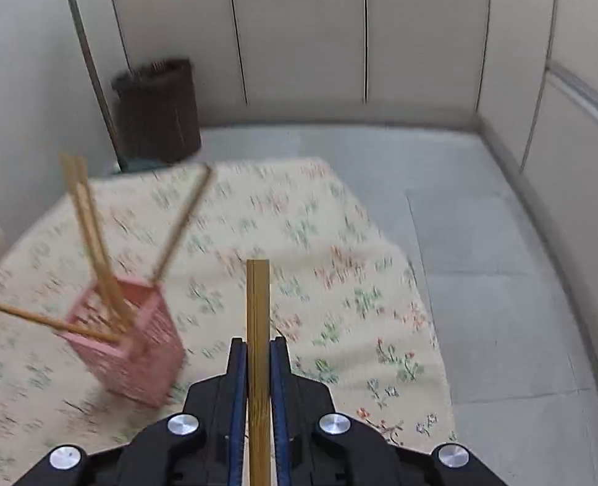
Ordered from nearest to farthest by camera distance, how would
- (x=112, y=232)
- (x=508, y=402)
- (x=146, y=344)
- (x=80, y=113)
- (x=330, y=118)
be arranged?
(x=146, y=344)
(x=112, y=232)
(x=508, y=402)
(x=80, y=113)
(x=330, y=118)

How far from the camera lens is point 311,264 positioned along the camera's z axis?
17.50 inches

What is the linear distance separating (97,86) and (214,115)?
539 mm

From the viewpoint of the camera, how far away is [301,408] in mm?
78

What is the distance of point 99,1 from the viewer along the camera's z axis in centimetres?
90.4

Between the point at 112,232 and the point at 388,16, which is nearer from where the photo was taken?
the point at 112,232

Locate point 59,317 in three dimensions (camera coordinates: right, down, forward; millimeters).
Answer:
(-291, 91, 393)

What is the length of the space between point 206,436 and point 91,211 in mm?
293

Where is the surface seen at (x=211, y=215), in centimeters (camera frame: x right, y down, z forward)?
(-12.0, -3.9, 51.6)

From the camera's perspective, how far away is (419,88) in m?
1.178

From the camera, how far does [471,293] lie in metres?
0.745

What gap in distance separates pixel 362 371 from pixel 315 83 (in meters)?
1.075

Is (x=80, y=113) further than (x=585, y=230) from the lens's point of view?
Yes

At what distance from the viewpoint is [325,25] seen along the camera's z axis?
1051 millimetres

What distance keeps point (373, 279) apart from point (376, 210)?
546 mm

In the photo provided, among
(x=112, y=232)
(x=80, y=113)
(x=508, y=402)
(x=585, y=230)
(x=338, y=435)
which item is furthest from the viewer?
(x=80, y=113)

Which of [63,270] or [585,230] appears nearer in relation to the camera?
[63,270]

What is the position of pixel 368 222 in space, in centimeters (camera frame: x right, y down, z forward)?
(9.8, -3.0, 53.3)

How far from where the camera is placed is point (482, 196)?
3.253ft

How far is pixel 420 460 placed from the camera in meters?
0.064

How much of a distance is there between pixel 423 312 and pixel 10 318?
519 millimetres

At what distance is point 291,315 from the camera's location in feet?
1.307

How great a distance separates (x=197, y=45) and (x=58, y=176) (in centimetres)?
62.4
